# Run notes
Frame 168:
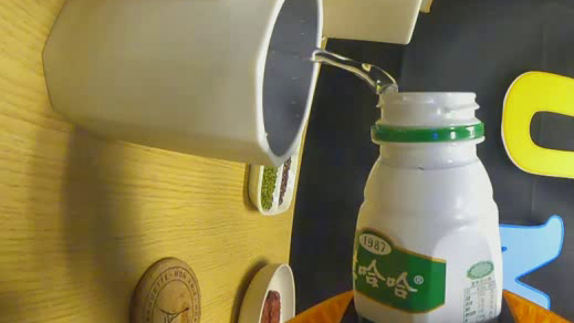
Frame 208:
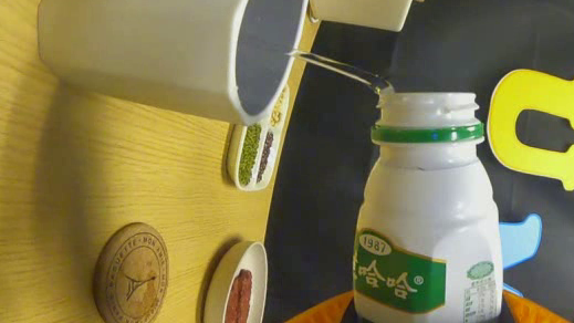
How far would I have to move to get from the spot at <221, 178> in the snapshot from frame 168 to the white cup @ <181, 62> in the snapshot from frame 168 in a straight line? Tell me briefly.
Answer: 25.9 cm or so.
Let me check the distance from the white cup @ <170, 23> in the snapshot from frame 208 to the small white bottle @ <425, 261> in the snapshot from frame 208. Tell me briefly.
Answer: Around 10.6 cm.
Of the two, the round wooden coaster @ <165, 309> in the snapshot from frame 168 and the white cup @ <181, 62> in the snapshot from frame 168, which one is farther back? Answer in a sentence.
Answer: The farther one is the round wooden coaster.
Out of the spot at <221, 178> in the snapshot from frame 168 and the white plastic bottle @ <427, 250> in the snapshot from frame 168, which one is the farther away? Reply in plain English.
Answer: Looks like the spot at <221, 178> in the snapshot from frame 168.
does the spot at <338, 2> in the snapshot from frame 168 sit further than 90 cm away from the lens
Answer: no
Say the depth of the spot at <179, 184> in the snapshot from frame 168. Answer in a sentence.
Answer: It's roughly 26.8 cm from the lens.
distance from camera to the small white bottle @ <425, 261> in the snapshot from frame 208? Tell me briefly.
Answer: Close to 9.7 cm.
